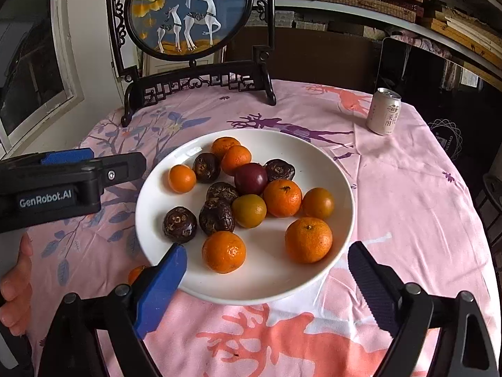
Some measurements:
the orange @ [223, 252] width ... 3.8cm
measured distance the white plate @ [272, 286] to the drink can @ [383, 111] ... 37.3cm
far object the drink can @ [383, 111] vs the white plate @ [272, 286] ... the drink can
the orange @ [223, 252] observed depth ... 17.1cm
